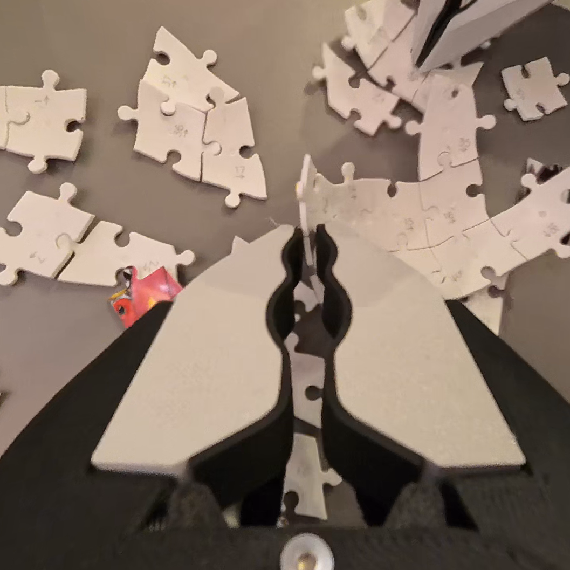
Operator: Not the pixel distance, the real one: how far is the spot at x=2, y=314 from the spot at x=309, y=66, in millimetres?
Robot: 152
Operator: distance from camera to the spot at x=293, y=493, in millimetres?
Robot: 161
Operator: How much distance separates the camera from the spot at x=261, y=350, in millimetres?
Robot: 83
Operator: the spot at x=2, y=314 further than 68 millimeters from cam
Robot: Yes
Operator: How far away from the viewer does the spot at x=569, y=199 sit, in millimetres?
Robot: 189
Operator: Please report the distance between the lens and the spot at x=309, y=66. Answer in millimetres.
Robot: 184
